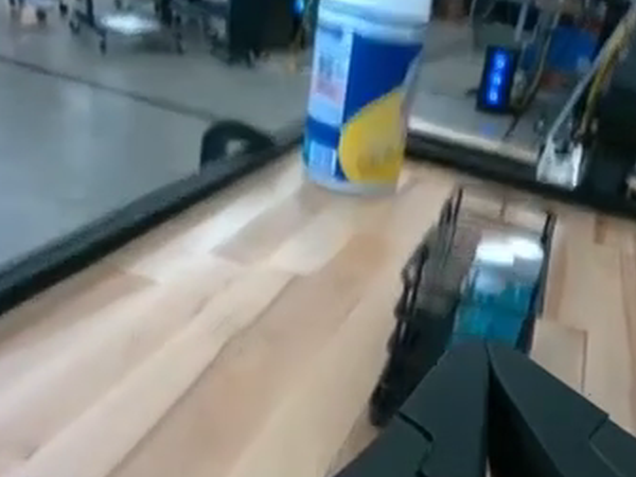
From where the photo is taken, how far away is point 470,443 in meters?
0.07

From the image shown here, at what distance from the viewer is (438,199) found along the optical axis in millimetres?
639

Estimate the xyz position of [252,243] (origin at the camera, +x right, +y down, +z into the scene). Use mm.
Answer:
(-51, 4, 525)

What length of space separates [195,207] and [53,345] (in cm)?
20.1

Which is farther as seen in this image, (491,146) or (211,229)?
(491,146)

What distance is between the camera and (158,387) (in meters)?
0.37

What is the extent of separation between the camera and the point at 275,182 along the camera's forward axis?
62.7 cm

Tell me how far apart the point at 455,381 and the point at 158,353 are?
34.2cm

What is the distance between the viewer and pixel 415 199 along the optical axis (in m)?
0.64

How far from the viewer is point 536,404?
0.07 m

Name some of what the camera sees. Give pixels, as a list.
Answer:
- table [570,358]

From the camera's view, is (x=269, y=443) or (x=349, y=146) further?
(x=349, y=146)

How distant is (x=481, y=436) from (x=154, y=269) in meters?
0.43

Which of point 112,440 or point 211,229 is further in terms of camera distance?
point 211,229

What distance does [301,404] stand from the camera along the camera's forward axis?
14.64 inches

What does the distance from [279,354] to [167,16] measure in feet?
12.61

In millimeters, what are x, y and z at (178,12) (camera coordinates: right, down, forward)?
(-809, -1352, 3904)

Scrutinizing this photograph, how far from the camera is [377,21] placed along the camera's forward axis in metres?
0.56
